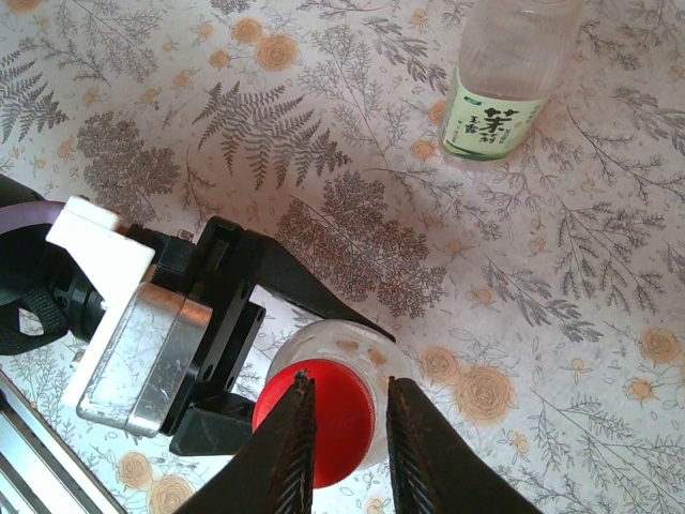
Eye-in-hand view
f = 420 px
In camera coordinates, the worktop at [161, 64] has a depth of 16.3 inches.
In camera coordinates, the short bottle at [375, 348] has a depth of 6.7 inches.
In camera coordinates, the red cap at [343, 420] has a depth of 3.9 inches.
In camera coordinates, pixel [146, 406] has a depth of 5.0 inches.
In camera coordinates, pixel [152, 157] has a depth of 15.6 inches.
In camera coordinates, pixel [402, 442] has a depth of 3.2 inches.
